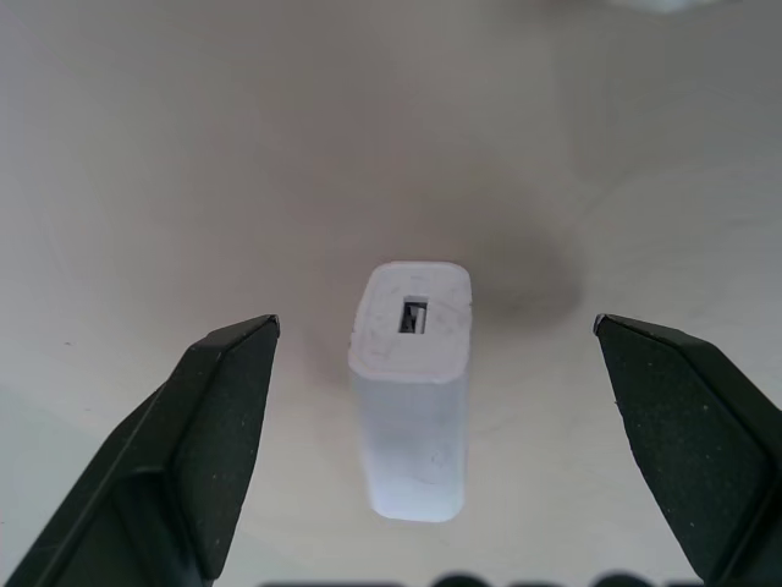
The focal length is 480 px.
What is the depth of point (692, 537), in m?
0.073
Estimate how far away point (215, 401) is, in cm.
7.0
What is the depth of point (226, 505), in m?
0.076
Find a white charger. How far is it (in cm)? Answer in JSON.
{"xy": [411, 385], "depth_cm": 8.8}
